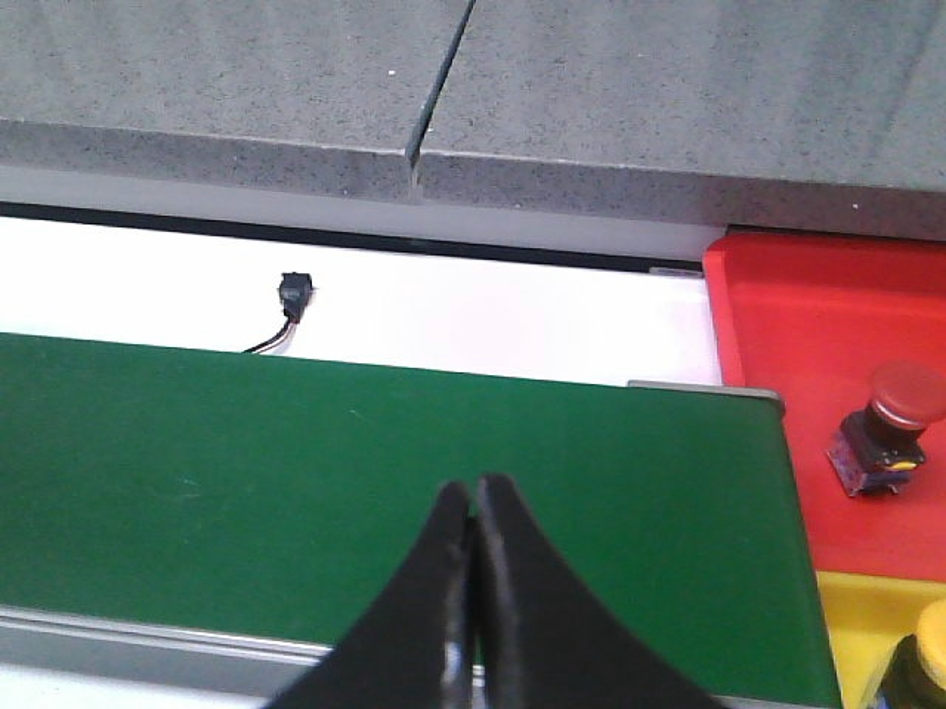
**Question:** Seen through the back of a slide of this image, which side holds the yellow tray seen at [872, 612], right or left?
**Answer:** left

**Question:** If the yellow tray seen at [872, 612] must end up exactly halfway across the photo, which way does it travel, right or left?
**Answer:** left

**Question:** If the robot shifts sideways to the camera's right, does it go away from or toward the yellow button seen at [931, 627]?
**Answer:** toward

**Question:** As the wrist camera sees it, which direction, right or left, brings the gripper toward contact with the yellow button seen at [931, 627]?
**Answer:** right

